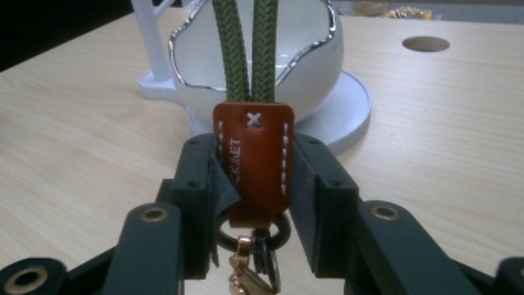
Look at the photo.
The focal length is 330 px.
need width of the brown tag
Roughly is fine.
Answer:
About 17mm
